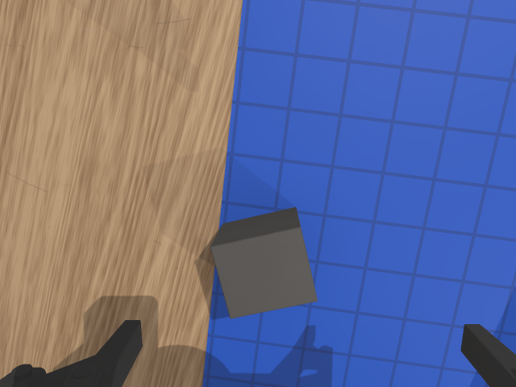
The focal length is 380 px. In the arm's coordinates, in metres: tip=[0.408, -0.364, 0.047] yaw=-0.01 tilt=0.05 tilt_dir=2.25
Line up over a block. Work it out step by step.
Block: at (263, 264)
Going straight down, the gripper lands at: (292, 262)
Gap right in the image ≈ -0.014 m
Gap up in the image ≈ -0.001 m
Image right, in the arm's axes = (cos(yaw), sin(yaw)) = (cos(-0.01), sin(-0.01)) = (1.000, -0.010)
Image up, in the arm's axes = (-sin(yaw), cos(yaw)) = (0.010, 1.000)
Move = gap right × image right + gap up × image up = -0.014 × (1.000, -0.010) + (-0.001) × (0.010, 1.000) = (-0.014, -0.001) m
New position = tip + move = (0.408, -0.364) + (-0.014, -0.001) = (0.394, -0.365) m
Length of the move = √((-0.014)² + (-0.001)²) = 0.014 m
Lined up before moving (within 0.02 m)? 0.014 < 0.02, so yes
